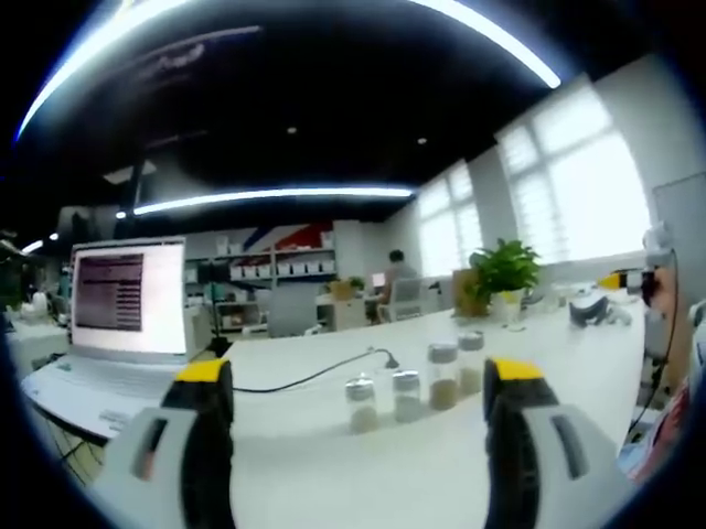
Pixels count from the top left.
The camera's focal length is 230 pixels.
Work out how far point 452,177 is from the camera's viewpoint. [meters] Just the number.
3.357
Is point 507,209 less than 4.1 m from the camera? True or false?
true
